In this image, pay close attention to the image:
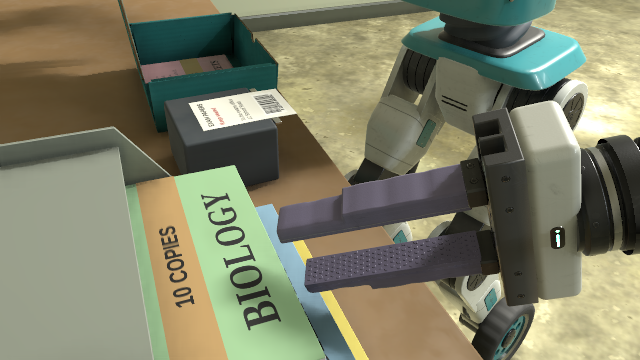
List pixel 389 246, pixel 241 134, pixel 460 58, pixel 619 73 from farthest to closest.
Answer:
pixel 619 73 > pixel 460 58 > pixel 241 134 > pixel 389 246

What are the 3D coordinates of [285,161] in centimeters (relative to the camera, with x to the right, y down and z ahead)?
(-4.5, -2.4, 71.3)

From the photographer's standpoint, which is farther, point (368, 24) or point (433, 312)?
point (368, 24)

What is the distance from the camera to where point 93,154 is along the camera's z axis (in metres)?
0.410

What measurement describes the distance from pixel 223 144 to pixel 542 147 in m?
0.404

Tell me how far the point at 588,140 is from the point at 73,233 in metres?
2.385

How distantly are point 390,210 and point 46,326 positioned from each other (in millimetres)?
193

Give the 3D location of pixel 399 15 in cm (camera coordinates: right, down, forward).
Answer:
(53.6, -110.9, 370.4)

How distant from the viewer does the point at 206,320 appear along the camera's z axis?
32.4 cm

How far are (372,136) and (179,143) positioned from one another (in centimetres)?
66.4

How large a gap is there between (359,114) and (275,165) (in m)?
1.881

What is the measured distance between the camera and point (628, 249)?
31.5cm

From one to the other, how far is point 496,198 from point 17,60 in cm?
96.2

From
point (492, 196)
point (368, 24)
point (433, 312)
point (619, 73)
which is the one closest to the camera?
point (492, 196)

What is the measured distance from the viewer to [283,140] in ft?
2.486

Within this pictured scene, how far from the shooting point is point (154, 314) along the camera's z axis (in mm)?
328

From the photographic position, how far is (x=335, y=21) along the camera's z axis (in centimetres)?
356.6

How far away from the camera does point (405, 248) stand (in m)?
0.374

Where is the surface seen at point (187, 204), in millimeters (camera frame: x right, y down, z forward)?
(-101, 19, 418)

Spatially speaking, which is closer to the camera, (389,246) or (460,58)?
(389,246)

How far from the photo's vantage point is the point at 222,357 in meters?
0.303

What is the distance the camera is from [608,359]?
55.26 inches

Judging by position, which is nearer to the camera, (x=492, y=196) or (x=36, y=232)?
(x=492, y=196)
